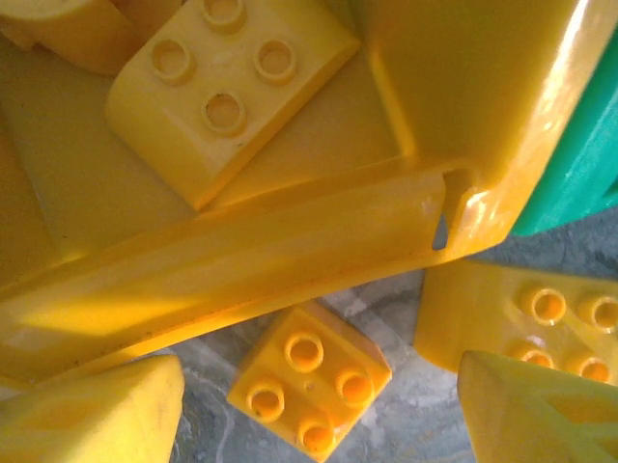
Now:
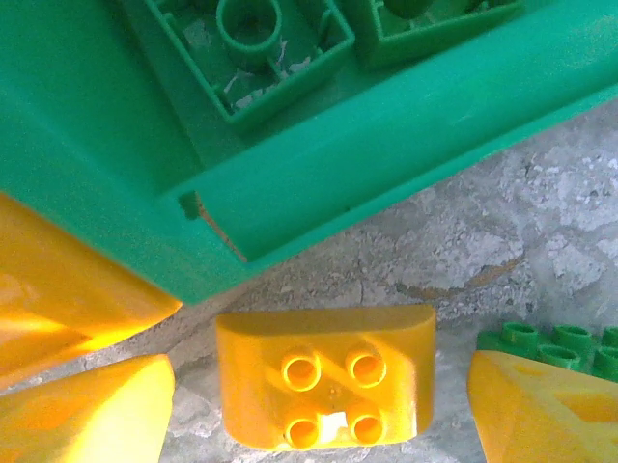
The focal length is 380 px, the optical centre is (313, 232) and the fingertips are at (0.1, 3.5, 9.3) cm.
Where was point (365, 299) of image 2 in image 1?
[566, 261]
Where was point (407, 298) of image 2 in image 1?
[603, 268]
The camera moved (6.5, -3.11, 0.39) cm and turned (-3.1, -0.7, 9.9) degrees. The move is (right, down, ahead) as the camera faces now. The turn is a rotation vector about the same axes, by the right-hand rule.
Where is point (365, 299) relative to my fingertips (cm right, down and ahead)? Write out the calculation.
Same point in image 1: (566, 261)
Lens distortion: small
Corrected for the turn = (566, 261) rotated by (3.1, 0.7, -9.9) degrees = (572, 196)
Disparity in x = 572 - 365 = 207 px
Pixels from centre = 572 - 313 = 259 px
Depth = (focal length · move right - pixels from centre · move ahead) / disparity = (380 · 6.5 - 259 · 0.39) / 207 = (2470 - 101.01) / 207 = 2368.99 / 207 = 11.4 cm
Right of the camera = (x - centre x) · depth / focal length = (365 - 313) · 11.4 / 380 = 1.6 cm
Down from the camera = (y - centre y) · depth / focal length = (299 - 232) · 11.4 / 380 = 2.0 cm
From the fingertips = (right, down, depth) - fingertips = (1.6, 2.0, 11.4) - (0.1, 3.5, 9.3) = (1.5, -1.5, 2.1) cm
Between the fingers? no
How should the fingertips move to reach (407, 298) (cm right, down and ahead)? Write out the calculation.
Same point in image 1: (603, 268)
Lens distortion: small
Corrected for the turn = (603, 268) rotated by (3.1, 0.7, -9.9) degrees = (610, 196)
Disparity in x = 610 - 407 = 203 px
Pixels from centre = 610 - 313 = 297 px
Depth = (focal length · move right - pixels from centre · move ahead) / disparity = (380 · 6.5 - 297 · 0.39) / 203 = (2470 - 115.83) / 203 = 2354.17 / 203 = 11.6 cm
Right of the camera = (x - centre x) · depth / focal length = (407 - 313) · 11.6 / 380 = 2.9 cm
Down from the camera = (y - centre y) · depth / focal length = (298 - 232) · 11.6 / 380 = 2.0 cm
From the fingertips = (right, down, depth) - fingertips = (2.9, 2.0, 11.6) - (0.1, 3.5, 9.3) = (2.8, -1.5, 2.3) cm
Between the fingers? no
